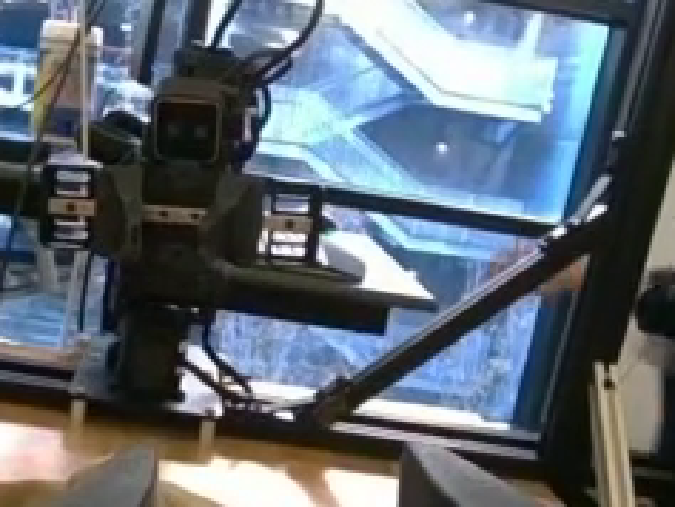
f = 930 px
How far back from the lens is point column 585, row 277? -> It's about 81.3 centimeters away.
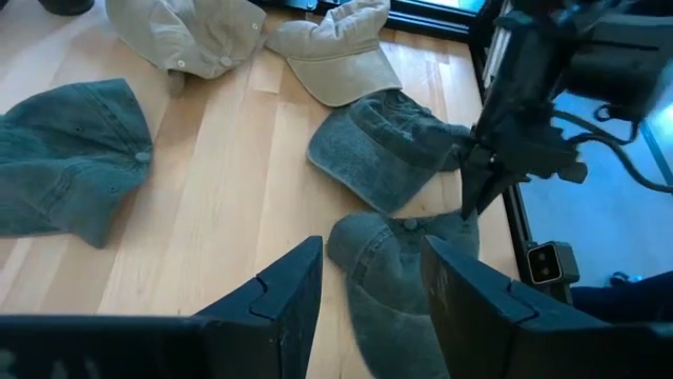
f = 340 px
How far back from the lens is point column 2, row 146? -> It's about 32.5 centimeters away.
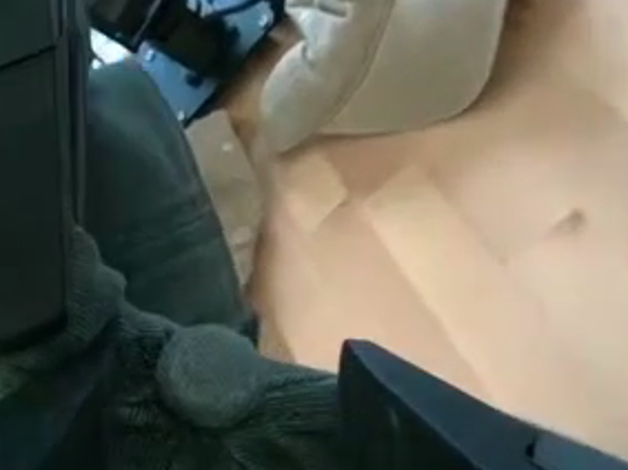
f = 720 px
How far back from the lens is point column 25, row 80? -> It's about 9.1 centimeters away.
